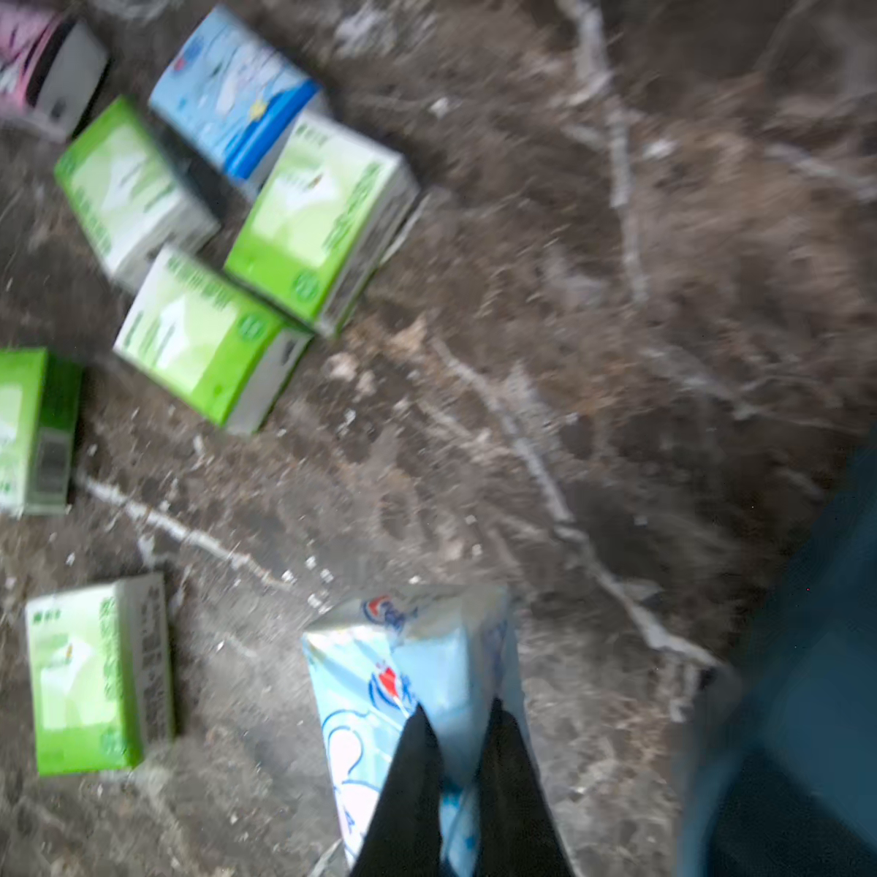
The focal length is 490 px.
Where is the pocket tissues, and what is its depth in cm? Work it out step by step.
Pixel: (319, 219)
Opposite edges: (271, 302), (371, 140)
Span in pixels = sqrt((371 - 271)^2 + (302 - 140)^2) = 190 px
Real span: about 7.6 cm
Distance = focal length * real span / span in pixels = 490 * 7.6 / 190 = 19.6 cm
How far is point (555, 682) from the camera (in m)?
0.20
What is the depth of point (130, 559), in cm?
24.9
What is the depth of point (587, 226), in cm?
21.0
